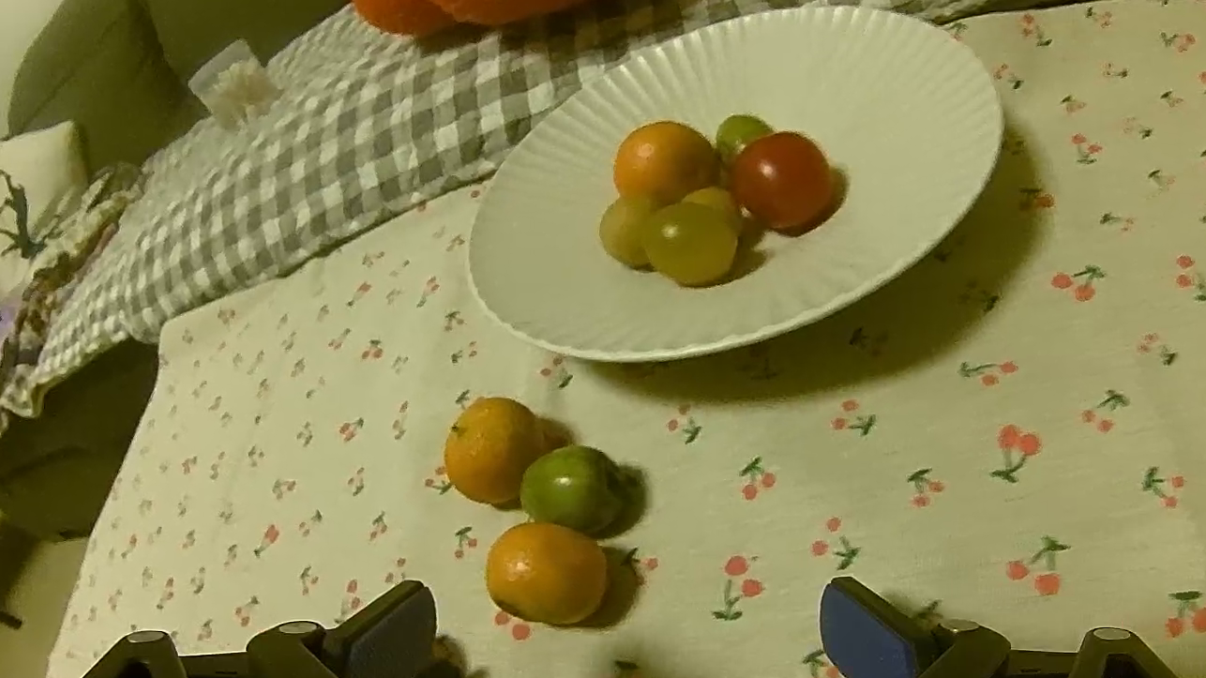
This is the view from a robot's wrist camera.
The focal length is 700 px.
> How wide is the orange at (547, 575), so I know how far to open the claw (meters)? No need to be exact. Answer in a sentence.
The physical width of the orange at (547, 575) comes out to 0.04 m.
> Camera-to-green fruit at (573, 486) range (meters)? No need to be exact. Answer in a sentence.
The depth of the green fruit at (573, 486) is 0.20 m.
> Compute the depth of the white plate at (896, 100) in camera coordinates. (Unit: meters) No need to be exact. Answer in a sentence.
Measured from the camera, the white plate at (896, 100) is 0.24 m away.
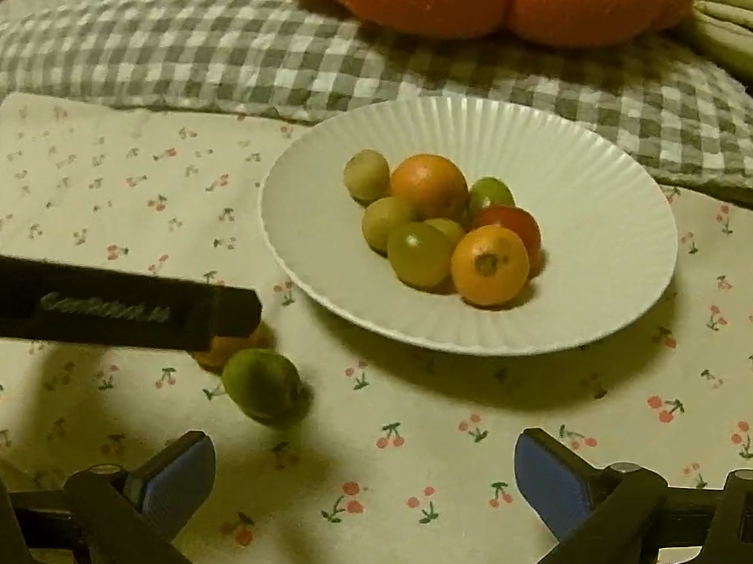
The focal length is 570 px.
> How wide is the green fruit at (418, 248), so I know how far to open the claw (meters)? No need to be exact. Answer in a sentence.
The physical width of the green fruit at (418, 248) comes out to 0.03 m.
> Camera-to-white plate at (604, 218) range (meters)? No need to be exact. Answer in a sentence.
The depth of the white plate at (604, 218) is 0.28 m.
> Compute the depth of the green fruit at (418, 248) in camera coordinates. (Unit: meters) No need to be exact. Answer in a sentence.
Measured from the camera, the green fruit at (418, 248) is 0.25 m away.
